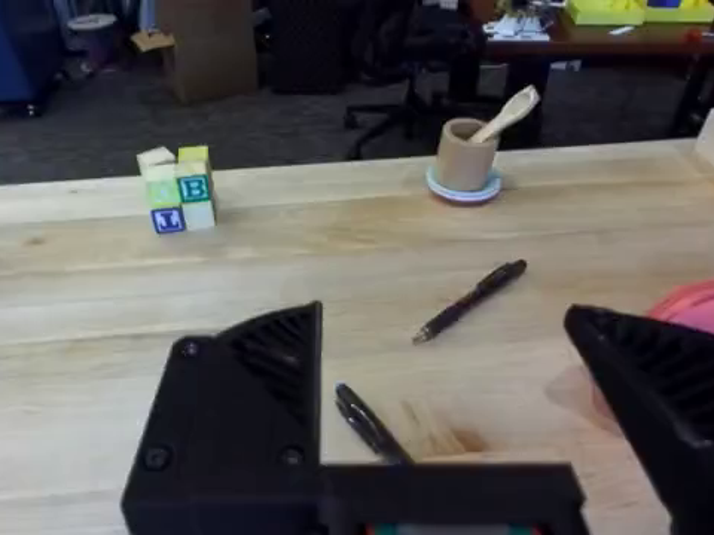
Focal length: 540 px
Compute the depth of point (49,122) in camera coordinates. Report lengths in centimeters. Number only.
286.5
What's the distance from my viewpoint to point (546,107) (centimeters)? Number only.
286.1
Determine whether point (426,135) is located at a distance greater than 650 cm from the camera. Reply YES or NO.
NO
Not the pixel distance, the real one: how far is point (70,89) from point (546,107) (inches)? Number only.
108.7
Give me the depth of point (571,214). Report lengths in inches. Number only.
22.6
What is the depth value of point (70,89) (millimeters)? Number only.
3225
